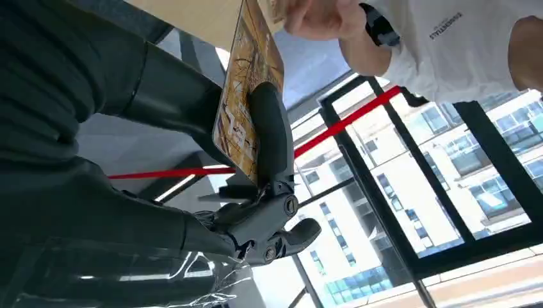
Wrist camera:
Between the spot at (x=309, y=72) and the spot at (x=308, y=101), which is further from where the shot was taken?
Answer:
The spot at (x=308, y=101).
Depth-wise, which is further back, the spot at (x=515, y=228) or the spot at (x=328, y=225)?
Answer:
The spot at (x=328, y=225).
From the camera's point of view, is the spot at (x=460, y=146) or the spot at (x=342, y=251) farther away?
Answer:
The spot at (x=342, y=251).
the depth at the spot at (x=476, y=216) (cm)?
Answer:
311 centimetres.
